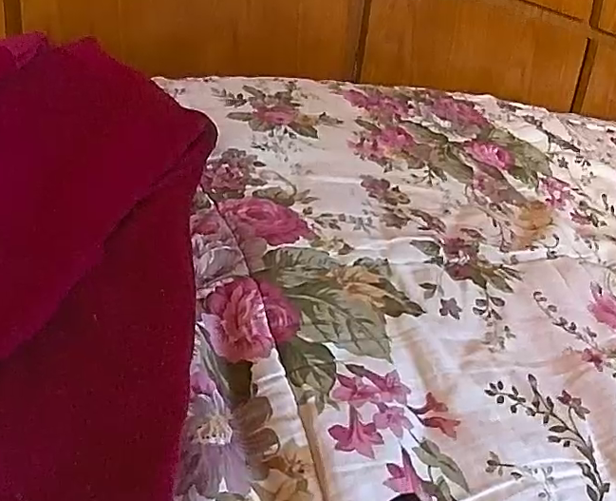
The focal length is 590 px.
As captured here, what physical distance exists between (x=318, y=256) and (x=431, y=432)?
11.5cm

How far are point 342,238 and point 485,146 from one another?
271mm

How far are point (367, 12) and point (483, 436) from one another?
54.0cm

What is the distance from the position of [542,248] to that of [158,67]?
428mm

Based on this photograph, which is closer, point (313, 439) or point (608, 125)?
point (313, 439)

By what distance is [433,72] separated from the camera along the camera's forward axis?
2.314ft

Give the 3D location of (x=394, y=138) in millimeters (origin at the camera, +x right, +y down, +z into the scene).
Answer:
(77, -95, 494)

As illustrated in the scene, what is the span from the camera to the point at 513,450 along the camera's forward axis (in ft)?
0.714

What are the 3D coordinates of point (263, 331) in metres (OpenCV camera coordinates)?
(-0.019, 0.034, 0.247)

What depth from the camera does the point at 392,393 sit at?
232 millimetres

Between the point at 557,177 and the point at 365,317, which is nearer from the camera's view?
the point at 365,317

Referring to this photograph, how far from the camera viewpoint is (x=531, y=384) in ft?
0.832

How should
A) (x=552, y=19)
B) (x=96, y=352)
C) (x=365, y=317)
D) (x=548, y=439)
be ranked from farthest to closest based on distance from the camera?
1. (x=552, y=19)
2. (x=365, y=317)
3. (x=548, y=439)
4. (x=96, y=352)

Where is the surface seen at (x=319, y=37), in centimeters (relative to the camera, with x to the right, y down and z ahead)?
(2.5, -24.0, 63.9)

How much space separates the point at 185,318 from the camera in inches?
9.10

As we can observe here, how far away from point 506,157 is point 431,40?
0.233 meters

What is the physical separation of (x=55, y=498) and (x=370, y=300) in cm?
17.5

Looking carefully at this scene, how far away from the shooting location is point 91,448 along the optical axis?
16.2 cm

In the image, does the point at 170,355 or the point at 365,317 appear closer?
the point at 170,355

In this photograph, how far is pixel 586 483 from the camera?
211 mm

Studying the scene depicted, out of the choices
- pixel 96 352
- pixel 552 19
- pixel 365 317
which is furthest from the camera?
pixel 552 19

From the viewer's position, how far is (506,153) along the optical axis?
532 mm

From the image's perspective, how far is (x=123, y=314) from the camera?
0.219 metres
